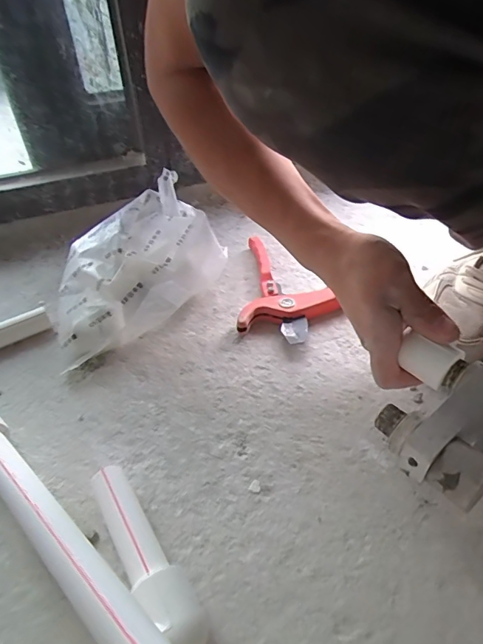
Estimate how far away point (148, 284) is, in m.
0.410
